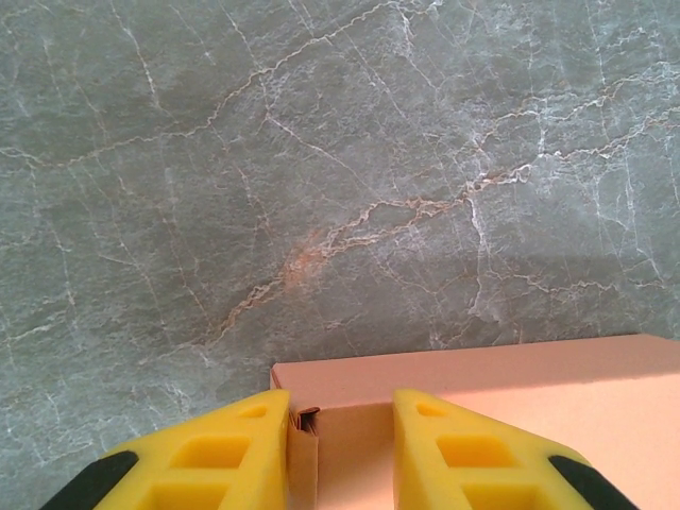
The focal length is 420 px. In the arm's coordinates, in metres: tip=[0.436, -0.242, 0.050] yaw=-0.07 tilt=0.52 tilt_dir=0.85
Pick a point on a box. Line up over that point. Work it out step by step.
Box: at (598, 395)
Spot straight below the gripper: (340, 410)
Offset right in the picture ≈ 0.068 m
Offset up in the picture ≈ -0.003 m
Picture right, in the arm's axes = (cos(yaw), sin(yaw)) = (cos(-0.07), sin(-0.07)) = (0.998, -0.070)
Picture up, in the arm's axes = (-sin(yaw), cos(yaw)) = (0.070, 0.998)
Move = offset right × picture right + offset up × picture up = 0.068 × (0.998, -0.070) + (-0.003) × (0.070, 0.998) = (0.068, -0.008) m
New position = tip + move = (0.436, -0.242) + (0.068, -0.008) = (0.504, -0.250) m
Length of the move = √(0.068² + (-0.008)²) = 0.068 m
Lined up already (within 0.02 m)? 0.068 ≥ 0.02, so no
